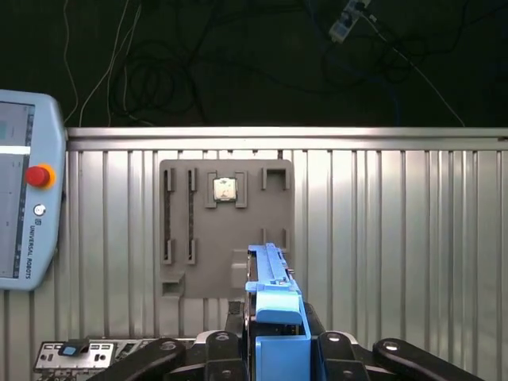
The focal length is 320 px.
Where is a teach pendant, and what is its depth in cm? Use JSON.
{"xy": [25, 198], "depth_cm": 46.5}
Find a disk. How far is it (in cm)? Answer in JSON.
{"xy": [274, 298], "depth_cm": 13.0}
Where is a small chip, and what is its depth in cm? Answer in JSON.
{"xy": [226, 189], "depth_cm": 48.2}
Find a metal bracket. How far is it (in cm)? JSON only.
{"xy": [78, 352], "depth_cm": 36.9}
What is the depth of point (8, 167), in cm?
46.3
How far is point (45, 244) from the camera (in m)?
0.46
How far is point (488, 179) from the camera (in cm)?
51.2
